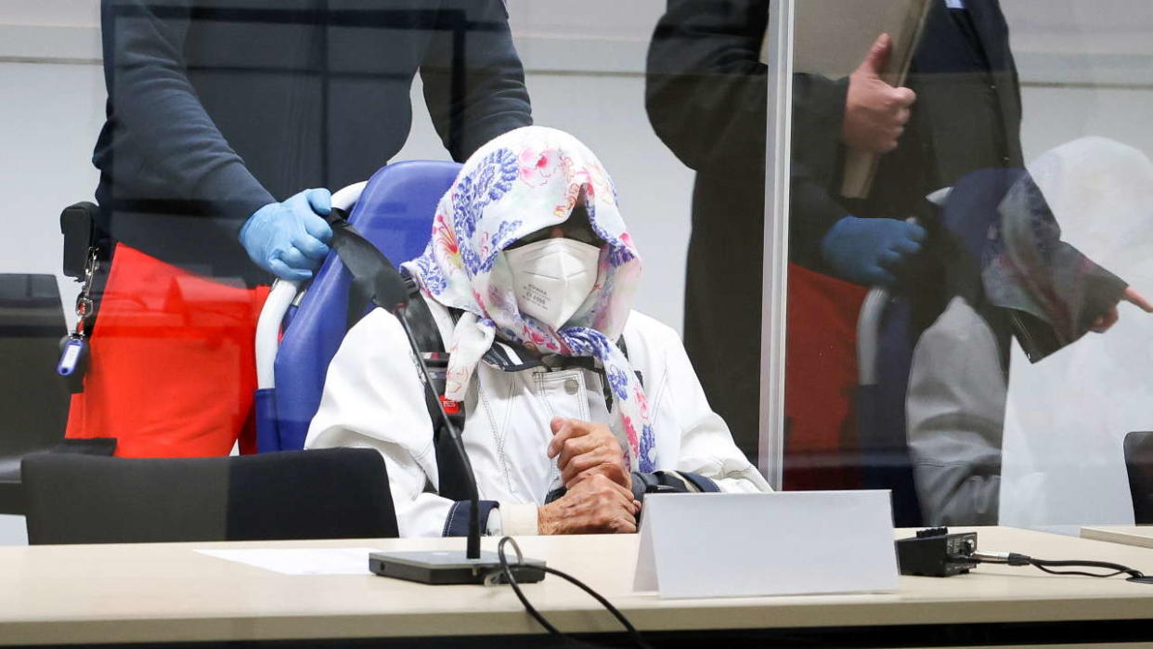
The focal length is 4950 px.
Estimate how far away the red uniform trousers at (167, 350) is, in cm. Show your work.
Edge pixels: (177, 266), (123, 457)
Physical span ≈ 23.8 cm
Apparent span = √((177 − 123)² + (457 − 266)²) = 198 px
Depth = focal length × physical span ÷ apparent span = 4950 × 23.8 ÷ 198 = 595.0 cm
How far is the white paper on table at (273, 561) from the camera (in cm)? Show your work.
Edge pixels: (196, 551), (371, 551)
Physical span ≈ 18.2 cm
Apparent span = 371 − 196 = 175 px
Depth = focal length × physical span ÷ apparent span = 4950 × 18.2 ÷ 175 = 514.8 cm
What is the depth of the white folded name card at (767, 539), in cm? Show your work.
Edge pixels: (639, 547), (894, 542)
Physical span ≈ 23.6 cm
Apparent span = √((894 − 639)² + (547 − 542)²) = 255 px
Depth = focal length × physical span ÷ apparent span = 4950 × 23.6 ÷ 255 = 458.1 cm
